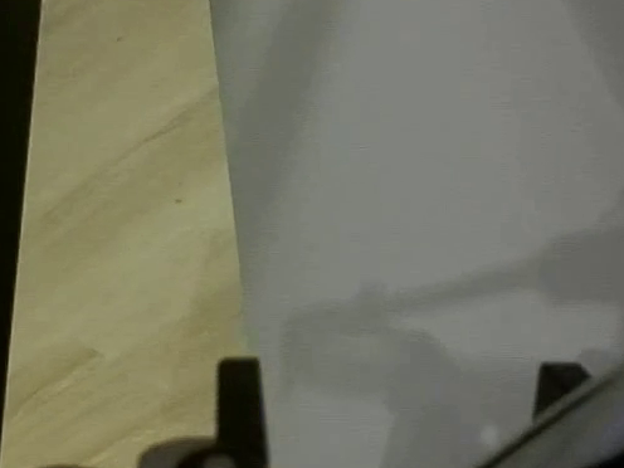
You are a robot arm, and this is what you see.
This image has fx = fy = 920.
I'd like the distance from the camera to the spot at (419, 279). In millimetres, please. 250 millimetres
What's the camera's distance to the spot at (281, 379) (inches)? 10.8 inches
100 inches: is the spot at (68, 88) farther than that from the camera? No
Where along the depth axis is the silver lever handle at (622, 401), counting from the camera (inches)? 4.2 inches
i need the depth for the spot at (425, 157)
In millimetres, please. 267 millimetres
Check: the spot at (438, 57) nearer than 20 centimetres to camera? No
